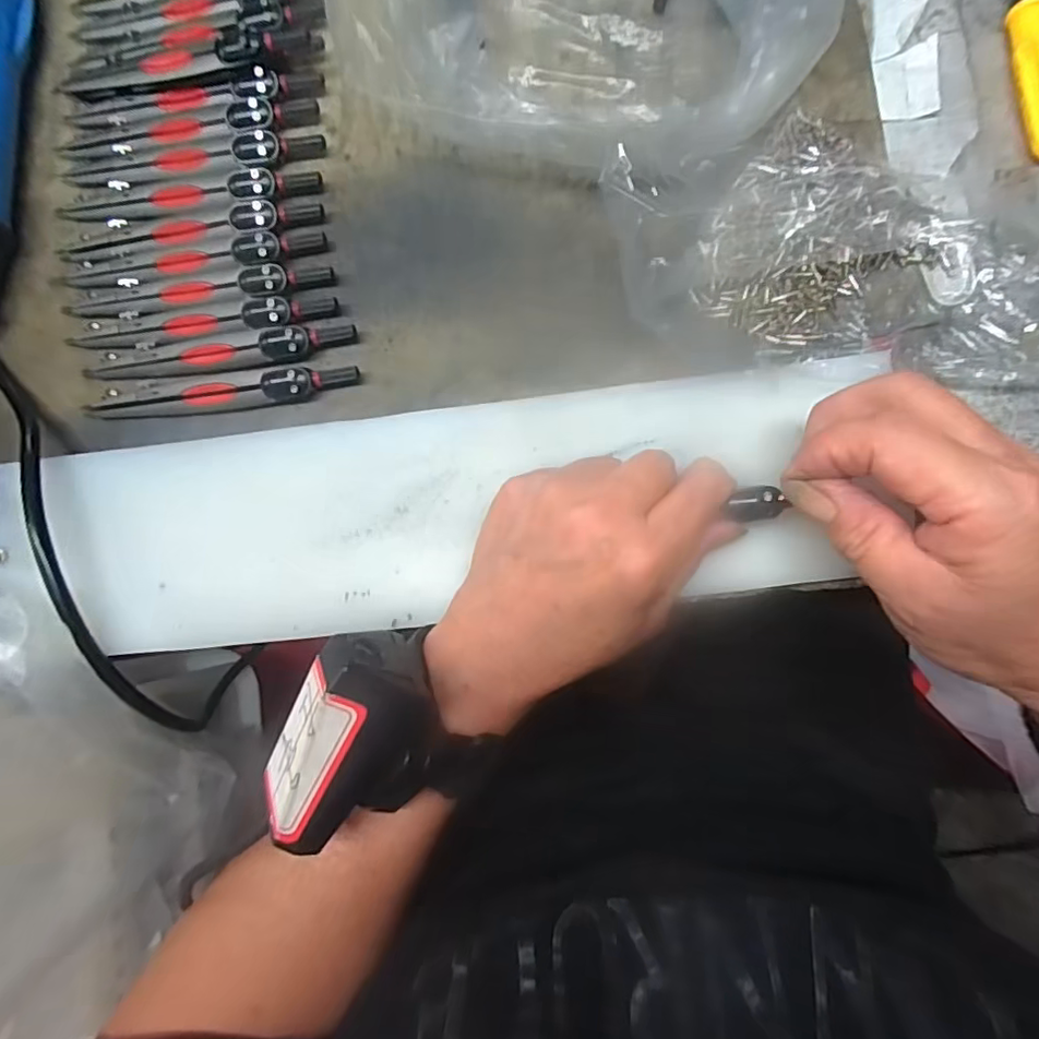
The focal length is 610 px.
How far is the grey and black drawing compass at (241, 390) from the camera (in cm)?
27.7
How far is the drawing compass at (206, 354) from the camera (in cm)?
28.0
